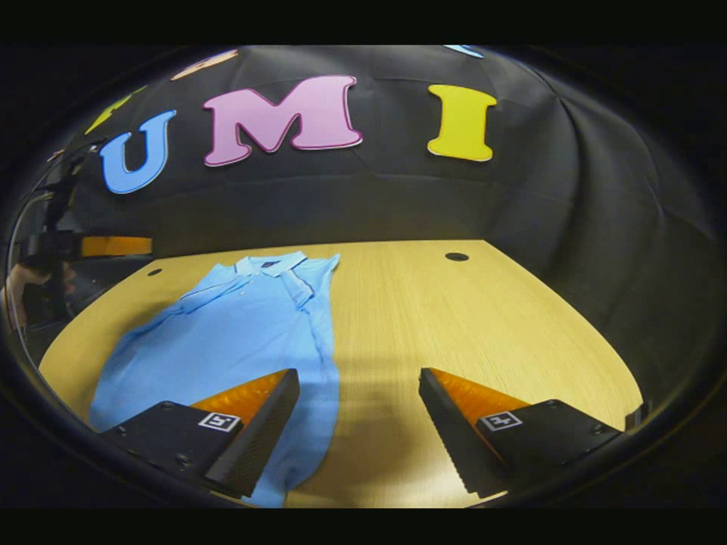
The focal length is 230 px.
Question: Which object, pixel (333, 122) or the light-blue polo shirt at pixel (235, 333), has more distance to the camera?
(A) pixel (333, 122)
(B) the light-blue polo shirt at pixel (235, 333)
Answer: A

Question: Determine whether pixel (515, 344) is positioned at a distance of less than 0.47 m from the camera.
(A) No
(B) Yes
Answer: B

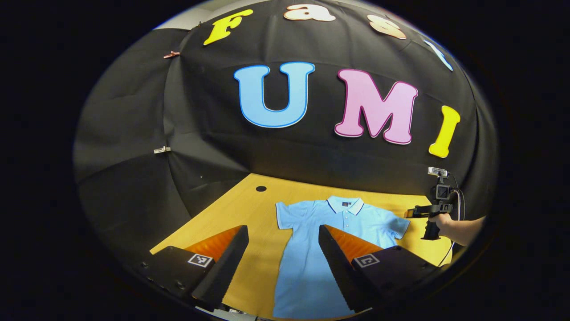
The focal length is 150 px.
Question: Which object, pixel (308, 130) or the blue shirt at pixel (311, 249), has more distance to the camera?
(A) pixel (308, 130)
(B) the blue shirt at pixel (311, 249)
Answer: A

Question: Determine whether pixel (266, 239) is positioned at a distance of less than 0.6 m from the camera.
(A) No
(B) Yes
Answer: B

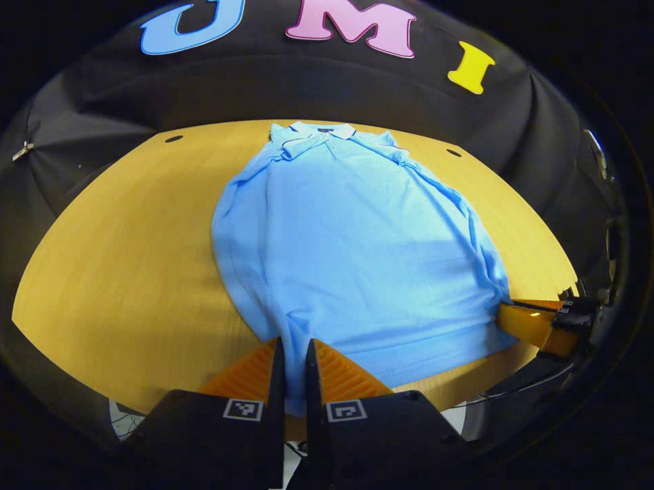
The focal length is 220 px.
Question: Which object, pixel (192, 162) or pixel (315, 365), has more distance to the camera?
(A) pixel (315, 365)
(B) pixel (192, 162)
Answer: B

Question: Determine whether pixel (427, 352) is positioned at a distance of less than 0.09 m from the camera.
(A) Yes
(B) No
Answer: B

